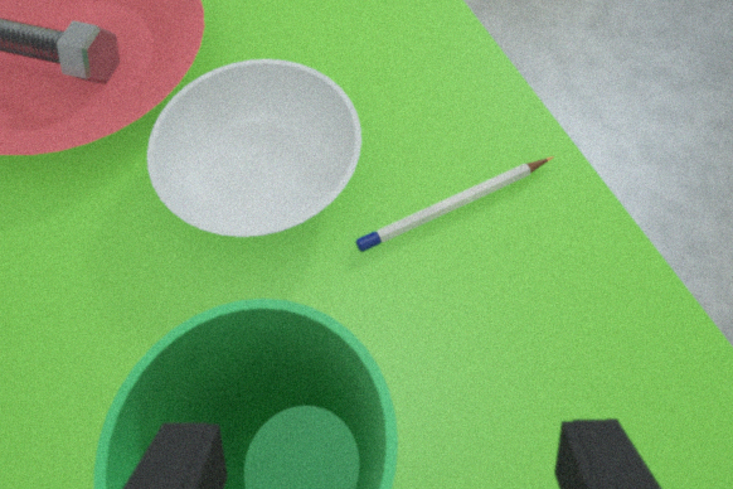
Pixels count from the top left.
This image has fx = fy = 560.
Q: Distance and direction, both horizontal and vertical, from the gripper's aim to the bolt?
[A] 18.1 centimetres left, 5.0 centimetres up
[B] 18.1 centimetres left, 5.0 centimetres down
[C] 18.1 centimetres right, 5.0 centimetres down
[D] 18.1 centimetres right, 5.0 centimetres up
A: A
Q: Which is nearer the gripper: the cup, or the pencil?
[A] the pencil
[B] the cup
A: B
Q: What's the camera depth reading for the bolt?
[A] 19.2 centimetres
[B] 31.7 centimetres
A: B
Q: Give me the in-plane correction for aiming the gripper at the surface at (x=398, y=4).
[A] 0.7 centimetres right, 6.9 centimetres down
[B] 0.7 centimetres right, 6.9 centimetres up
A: B
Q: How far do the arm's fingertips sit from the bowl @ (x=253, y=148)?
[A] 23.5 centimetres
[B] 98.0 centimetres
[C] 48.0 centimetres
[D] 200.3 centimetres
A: A
